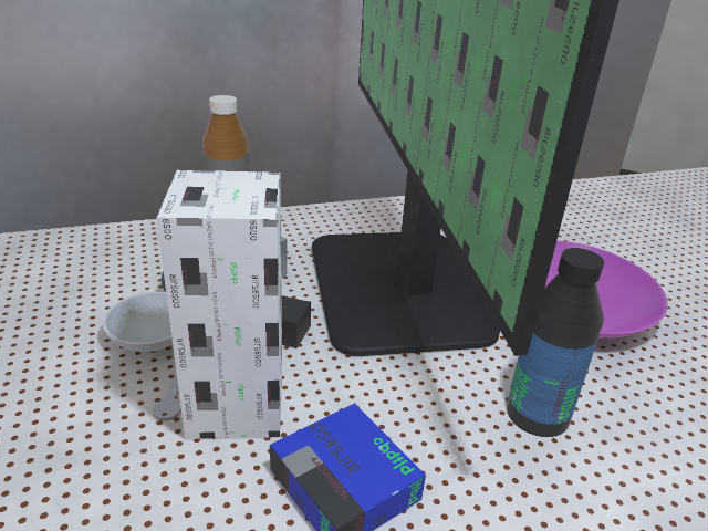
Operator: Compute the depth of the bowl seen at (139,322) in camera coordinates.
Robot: Approx. 599 mm.
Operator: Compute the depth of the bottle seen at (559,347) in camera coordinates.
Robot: Approx. 458 mm.
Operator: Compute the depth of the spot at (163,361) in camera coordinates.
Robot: Approx. 561 mm.
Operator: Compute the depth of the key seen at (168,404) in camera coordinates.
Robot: Approx. 512 mm.
